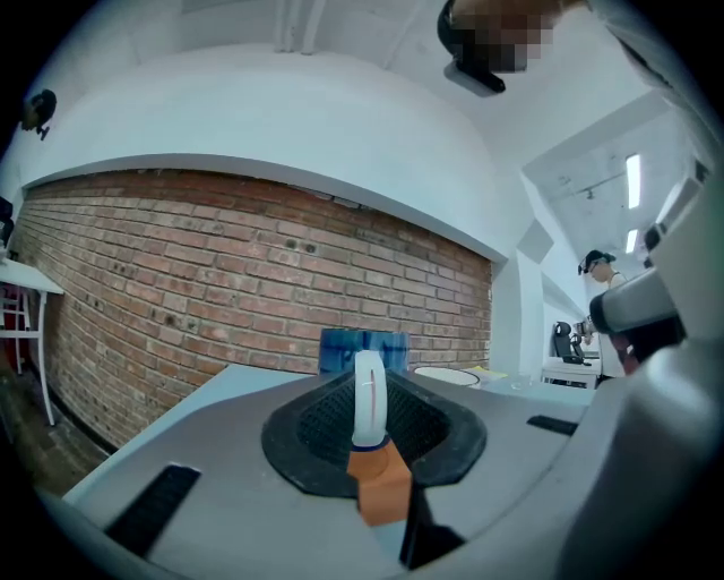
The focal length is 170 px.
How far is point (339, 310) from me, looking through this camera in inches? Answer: 23.5 inches
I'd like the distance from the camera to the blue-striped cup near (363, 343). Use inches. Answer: 4.6 inches
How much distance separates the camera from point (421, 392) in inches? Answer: 3.0 inches
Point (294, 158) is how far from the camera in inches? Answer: 18.8 inches
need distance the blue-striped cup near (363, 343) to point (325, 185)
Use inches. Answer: 24.3 inches
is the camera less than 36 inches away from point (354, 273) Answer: yep
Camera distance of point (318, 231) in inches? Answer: 24.1 inches
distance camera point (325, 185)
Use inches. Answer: 21.8 inches
